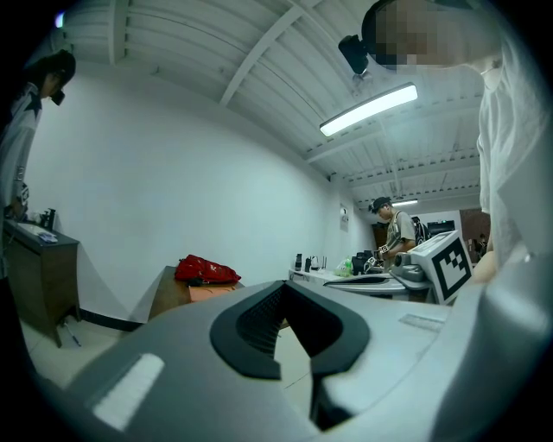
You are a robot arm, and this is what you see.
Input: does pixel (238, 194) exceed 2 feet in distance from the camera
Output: Yes
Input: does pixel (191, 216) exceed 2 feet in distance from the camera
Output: Yes
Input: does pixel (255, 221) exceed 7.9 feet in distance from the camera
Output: No
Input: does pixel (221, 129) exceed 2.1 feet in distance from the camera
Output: Yes
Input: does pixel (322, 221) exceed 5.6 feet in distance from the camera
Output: Yes
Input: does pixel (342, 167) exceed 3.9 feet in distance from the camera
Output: Yes
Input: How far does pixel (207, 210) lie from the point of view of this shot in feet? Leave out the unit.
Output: 4.0
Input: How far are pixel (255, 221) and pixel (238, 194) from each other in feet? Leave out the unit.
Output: 1.2
